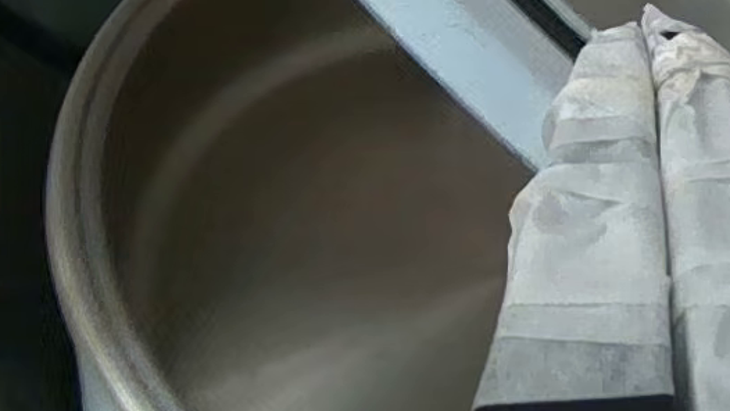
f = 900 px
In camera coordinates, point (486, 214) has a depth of 0.409 m.
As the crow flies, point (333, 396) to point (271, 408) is 0.023 m.
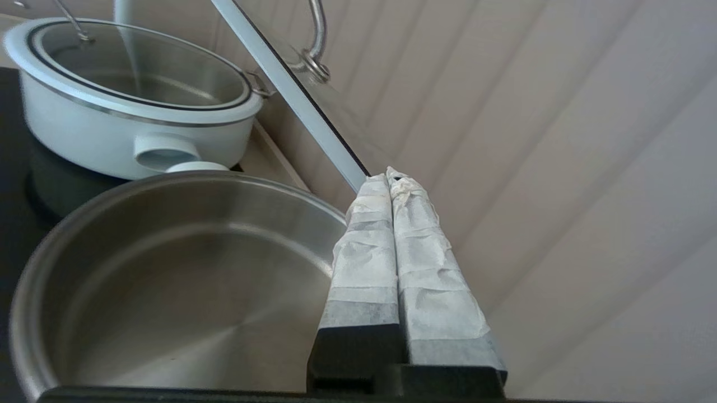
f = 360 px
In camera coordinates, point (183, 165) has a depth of 0.439 m.
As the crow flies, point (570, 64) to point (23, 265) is 0.572 m.
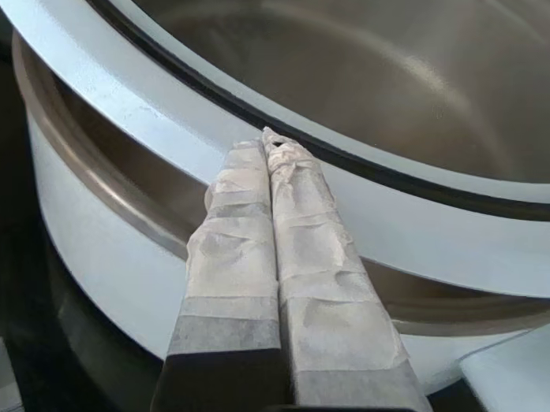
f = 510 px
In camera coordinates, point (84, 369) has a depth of 0.235 m.
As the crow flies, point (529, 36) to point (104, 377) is 0.330 m.
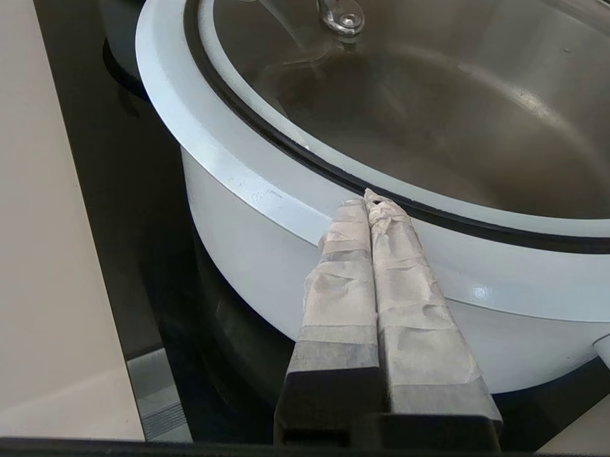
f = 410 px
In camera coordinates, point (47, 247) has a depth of 0.243 m.
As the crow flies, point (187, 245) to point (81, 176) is 0.094 m.
